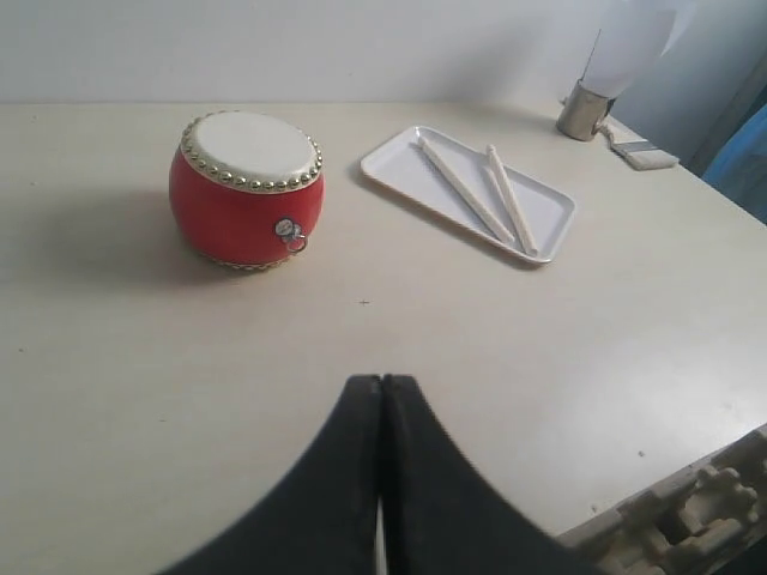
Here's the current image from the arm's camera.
Which is more close to camera, the white tray at 398,164 or the red drum at 246,170?
The red drum, by the look of it.
Looking at the red drum at 246,170, how wide is it (centimetres)?
It measures about 12.8 cm.
Measure how far the white tray at 398,164 and the red drum at 246,170 are from each other. Give it in centimetres.
The distance is about 31.6 cm.
